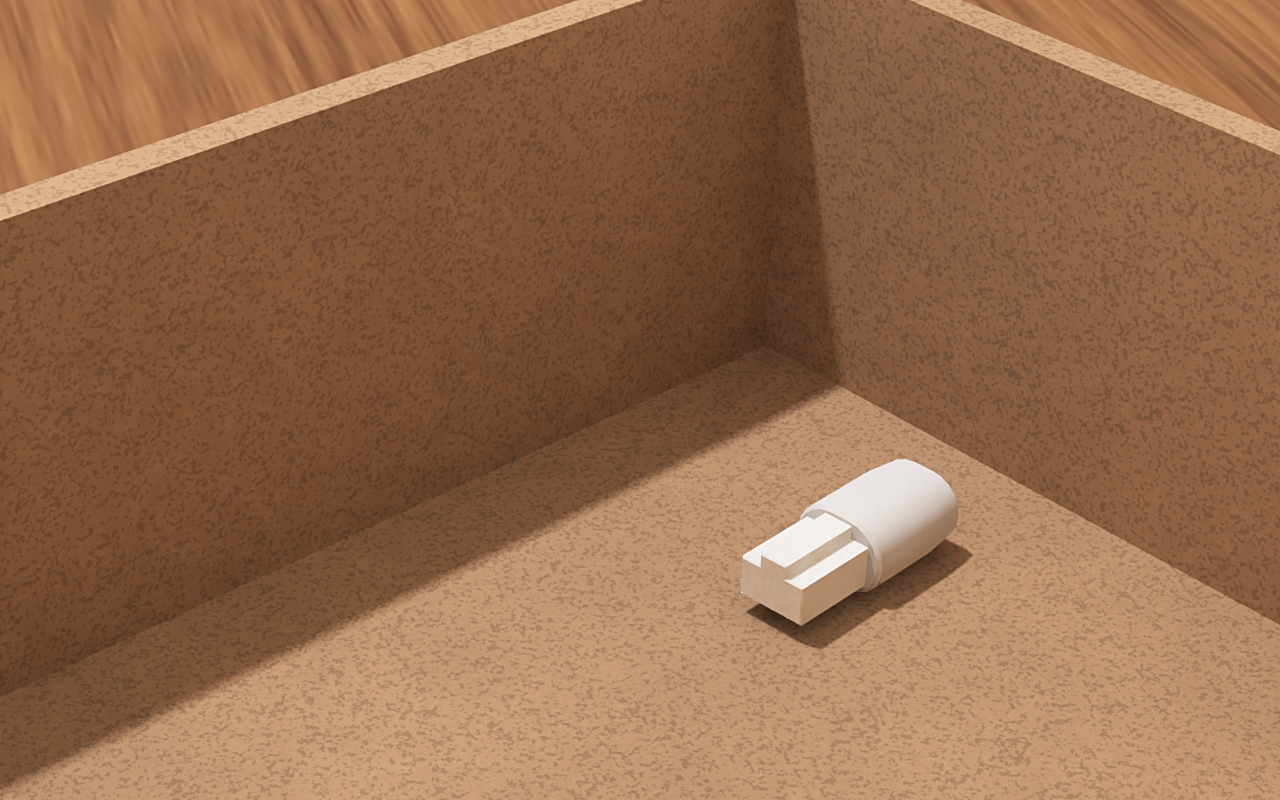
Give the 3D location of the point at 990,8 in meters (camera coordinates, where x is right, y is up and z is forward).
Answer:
(0.077, 0.086, 0.615)

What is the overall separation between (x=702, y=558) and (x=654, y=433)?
36 mm

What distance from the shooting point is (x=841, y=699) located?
395 millimetres

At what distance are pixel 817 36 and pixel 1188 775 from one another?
0.436 ft

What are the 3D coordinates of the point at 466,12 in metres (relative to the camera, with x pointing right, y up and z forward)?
(-0.037, 0.083, 0.605)

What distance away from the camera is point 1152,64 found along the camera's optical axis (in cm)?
59.2

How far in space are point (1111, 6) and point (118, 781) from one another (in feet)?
1.077

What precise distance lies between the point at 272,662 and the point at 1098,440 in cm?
12.9

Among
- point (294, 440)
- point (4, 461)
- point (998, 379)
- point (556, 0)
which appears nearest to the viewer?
point (4, 461)

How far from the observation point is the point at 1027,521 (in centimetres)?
43.5

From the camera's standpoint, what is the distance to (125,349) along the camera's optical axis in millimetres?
380

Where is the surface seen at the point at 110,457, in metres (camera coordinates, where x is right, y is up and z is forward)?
(-0.073, -0.008, 0.386)

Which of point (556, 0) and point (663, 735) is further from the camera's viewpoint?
point (556, 0)

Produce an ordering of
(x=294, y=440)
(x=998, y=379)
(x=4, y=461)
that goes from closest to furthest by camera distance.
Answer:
(x=4, y=461) < (x=294, y=440) < (x=998, y=379)

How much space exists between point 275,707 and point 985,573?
0.109 meters

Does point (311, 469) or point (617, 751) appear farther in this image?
point (311, 469)

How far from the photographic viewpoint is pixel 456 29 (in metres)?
0.597

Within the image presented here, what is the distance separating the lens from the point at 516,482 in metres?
0.440

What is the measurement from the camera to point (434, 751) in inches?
15.05

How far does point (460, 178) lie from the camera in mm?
411

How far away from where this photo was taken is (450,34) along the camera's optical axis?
0.595 metres

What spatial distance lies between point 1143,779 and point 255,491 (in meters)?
0.133
